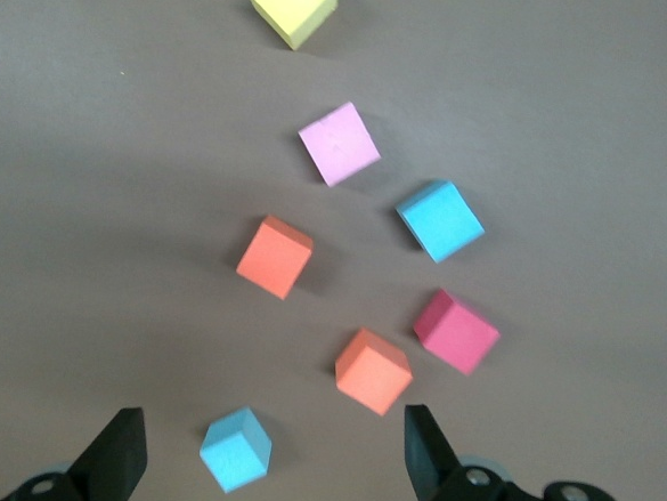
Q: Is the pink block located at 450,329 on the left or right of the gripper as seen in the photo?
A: right
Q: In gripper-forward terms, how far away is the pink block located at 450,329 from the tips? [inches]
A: 11.7 inches
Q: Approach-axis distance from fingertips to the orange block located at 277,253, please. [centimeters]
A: 30.1 centimeters
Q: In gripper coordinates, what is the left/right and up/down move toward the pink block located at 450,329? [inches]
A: right: 6.6 inches, down: 2.3 inches
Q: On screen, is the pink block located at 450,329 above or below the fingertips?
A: above
